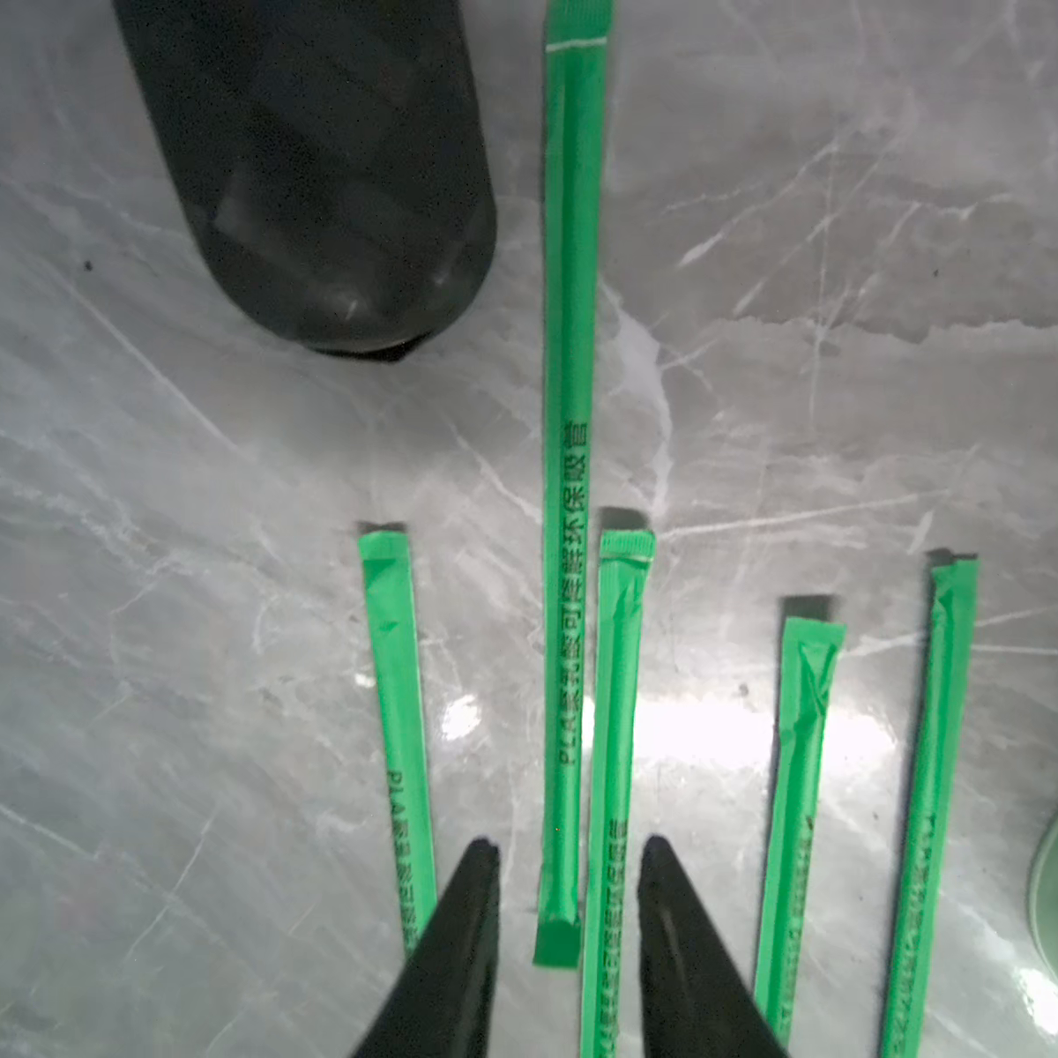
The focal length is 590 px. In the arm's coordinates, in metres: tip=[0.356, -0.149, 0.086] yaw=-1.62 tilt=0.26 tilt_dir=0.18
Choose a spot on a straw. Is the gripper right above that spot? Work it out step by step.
Straw: pixel (567, 458)
Where the gripper would land: (592, 674)
Gap right in the picture: about -0.006 m
Gap up in the picture: about 0.055 m
Picture right, in the arm's axes = (cos(yaw), sin(yaw)) = (cos(-1.62), sin(-1.62)) = (-0.049, -0.999)
Picture up, in the arm's axes = (-sin(yaw), cos(yaw)) = (0.999, -0.049)
Move = gap right * picture right + gap up * picture up = -0.006 * (-0.049, -0.999) + 0.055 * (0.999, -0.049) = (0.055, 0.003) m
New position = tip + move = (0.356, -0.149) + (0.055, 0.003) = (0.411, -0.146) m
Length of the move = sqrt(0.055^2 + 0.003^2) = 0.055 m
Lined up (within 0.02 m)? 0.055 >= 0.02, so no
